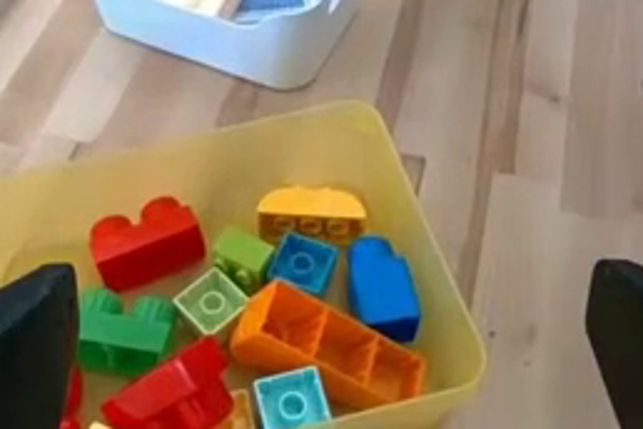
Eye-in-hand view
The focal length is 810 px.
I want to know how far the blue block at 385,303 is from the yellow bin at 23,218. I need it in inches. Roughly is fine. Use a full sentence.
The vector from the blue block at 385,303 to the yellow bin at 23,218 has a length of 9 inches.
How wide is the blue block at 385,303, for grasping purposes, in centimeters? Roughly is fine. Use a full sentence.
Side to side, the width of the blue block at 385,303 is about 4 centimeters.
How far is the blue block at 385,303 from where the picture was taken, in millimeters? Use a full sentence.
The blue block at 385,303 has a depth from the camera of 437 millimeters.
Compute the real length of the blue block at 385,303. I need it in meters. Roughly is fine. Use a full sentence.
The estimate for the length of the blue block at 385,303 is 0.06 meters.
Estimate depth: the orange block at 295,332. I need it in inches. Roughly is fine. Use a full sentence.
From the lens, the orange block at 295,332 is about 16 inches away.
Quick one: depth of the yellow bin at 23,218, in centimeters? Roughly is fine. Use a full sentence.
In this image, the depth of the yellow bin at 23,218 is roughly 48 centimeters.
